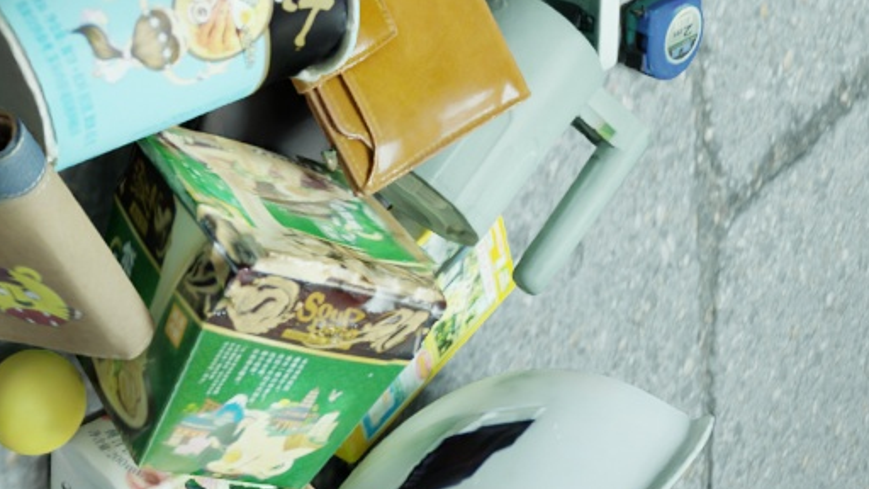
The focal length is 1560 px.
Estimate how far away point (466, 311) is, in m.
0.767
